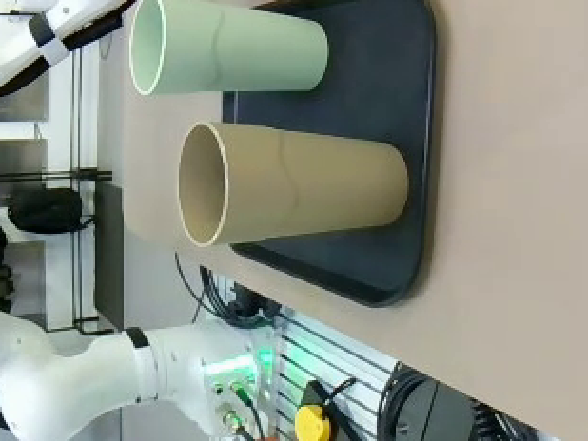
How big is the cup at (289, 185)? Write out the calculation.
Actual size ≈ 17.2 cm
Edges: (177, 185), (408, 185)
Size in the image = 408 - 177 = 231 px
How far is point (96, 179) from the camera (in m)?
4.249
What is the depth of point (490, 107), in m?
0.426
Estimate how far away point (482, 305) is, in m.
0.456
